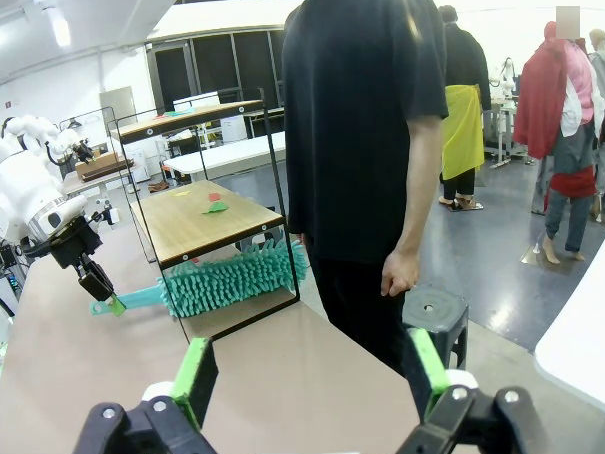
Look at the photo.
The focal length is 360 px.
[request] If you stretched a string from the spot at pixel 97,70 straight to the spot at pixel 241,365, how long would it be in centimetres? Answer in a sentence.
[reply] The real-world distance between the spot at pixel 97,70 and the spot at pixel 241,365 is approximately 612.2 cm.
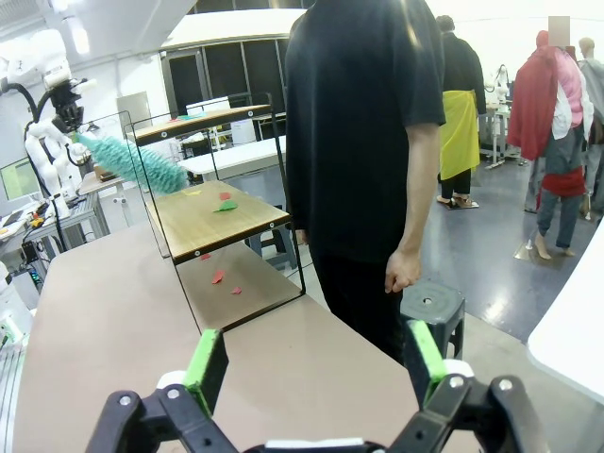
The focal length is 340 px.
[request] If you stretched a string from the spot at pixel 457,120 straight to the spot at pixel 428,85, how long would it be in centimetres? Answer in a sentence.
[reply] The real-world distance between the spot at pixel 457,120 and the spot at pixel 428,85 is approximately 206.0 cm.
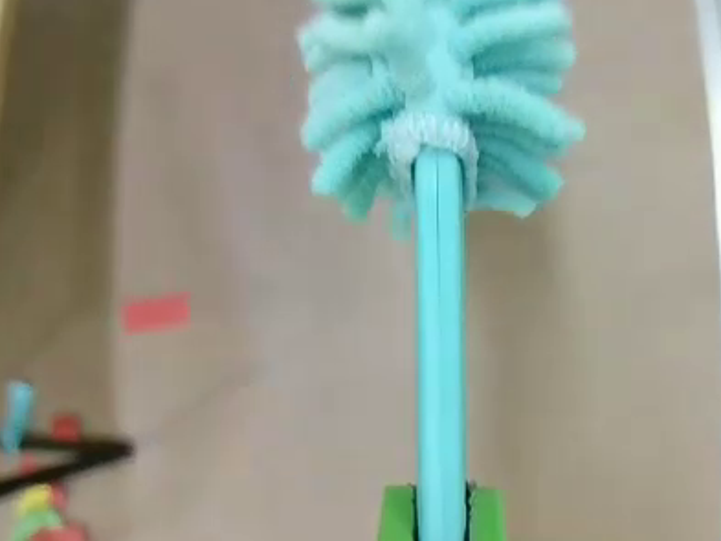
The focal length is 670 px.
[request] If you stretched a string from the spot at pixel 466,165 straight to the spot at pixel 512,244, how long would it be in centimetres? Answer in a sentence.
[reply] The real-world distance between the spot at pixel 466,165 and the spot at pixel 512,244 is approximately 28.2 cm.
